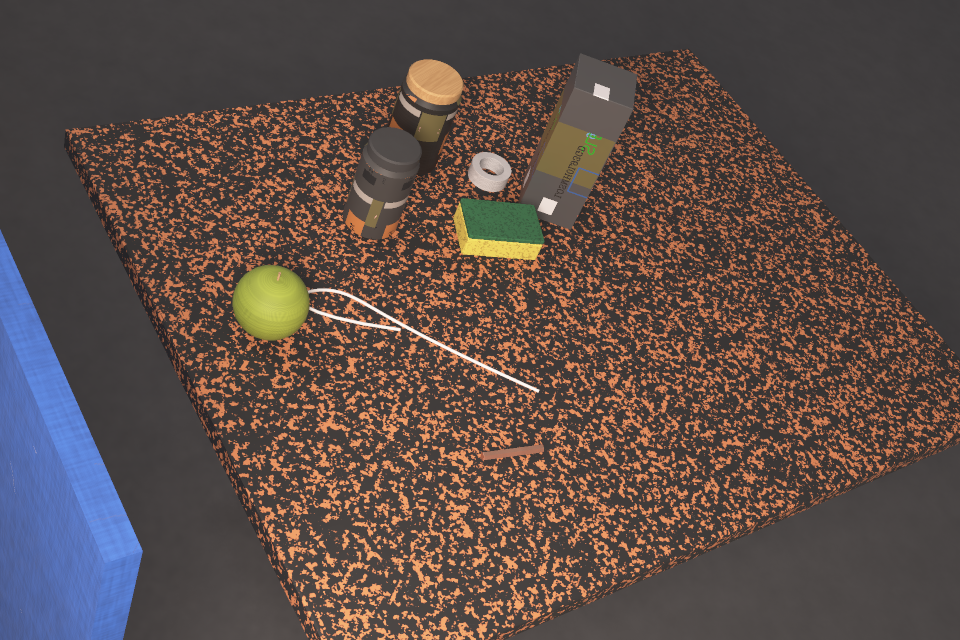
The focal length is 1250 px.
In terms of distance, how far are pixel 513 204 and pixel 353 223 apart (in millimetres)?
202

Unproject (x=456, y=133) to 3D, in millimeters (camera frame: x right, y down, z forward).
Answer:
(-30, -239, 1603)

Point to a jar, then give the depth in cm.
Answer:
[428, 107], 144.0 cm

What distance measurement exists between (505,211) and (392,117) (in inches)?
6.88

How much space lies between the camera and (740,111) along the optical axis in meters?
1.839

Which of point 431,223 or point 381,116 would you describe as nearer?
point 431,223

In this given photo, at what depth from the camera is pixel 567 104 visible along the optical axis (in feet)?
4.649

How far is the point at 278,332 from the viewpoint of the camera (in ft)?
4.121

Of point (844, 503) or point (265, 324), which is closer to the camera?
point (265, 324)

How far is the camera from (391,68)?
2.664 metres

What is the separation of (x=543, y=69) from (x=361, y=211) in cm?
47.8

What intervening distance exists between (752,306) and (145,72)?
1385 mm

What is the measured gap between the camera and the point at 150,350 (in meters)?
2.001

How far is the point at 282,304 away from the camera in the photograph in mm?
1243

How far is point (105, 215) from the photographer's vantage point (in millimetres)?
1344

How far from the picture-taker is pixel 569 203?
1520 millimetres

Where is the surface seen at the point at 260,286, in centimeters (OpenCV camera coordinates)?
(-21.8, -3.3, 124.4)

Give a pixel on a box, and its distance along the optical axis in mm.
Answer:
[578,140], 1450 mm

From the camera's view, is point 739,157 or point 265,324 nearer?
point 265,324
